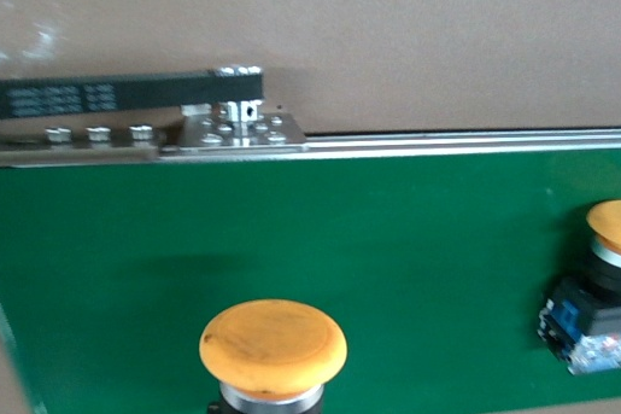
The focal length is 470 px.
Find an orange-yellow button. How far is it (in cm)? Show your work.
Location: (273, 348)
Edges: (205, 365), (340, 329)
Span in pixels = √((340 − 205)² + (365 − 329)²) = 140 px
Physical span ≈ 3.7 cm
Depth = focal length × physical span / span in pixels = 470 × 3.7 / 140 = 12.4 cm
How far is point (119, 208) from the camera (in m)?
0.17
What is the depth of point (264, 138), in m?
0.18
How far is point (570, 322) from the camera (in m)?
0.22
